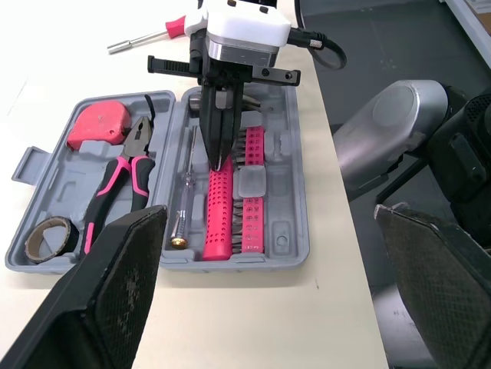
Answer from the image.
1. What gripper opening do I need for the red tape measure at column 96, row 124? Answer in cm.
6.2
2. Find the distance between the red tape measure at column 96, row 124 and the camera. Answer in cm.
31.4
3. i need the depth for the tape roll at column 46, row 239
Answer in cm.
25.3
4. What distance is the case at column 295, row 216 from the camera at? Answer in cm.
23.2
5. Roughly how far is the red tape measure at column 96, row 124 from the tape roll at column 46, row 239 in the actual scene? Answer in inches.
5.0
